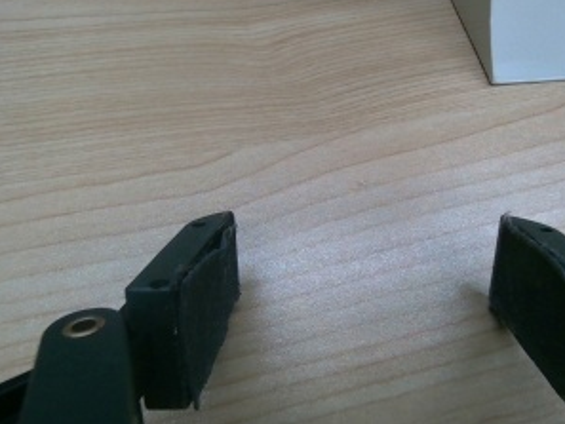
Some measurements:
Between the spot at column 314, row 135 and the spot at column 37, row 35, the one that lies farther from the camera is the spot at column 37, row 35.
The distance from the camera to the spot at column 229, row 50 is 16 centimetres.
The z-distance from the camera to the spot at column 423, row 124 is 13 centimetres.
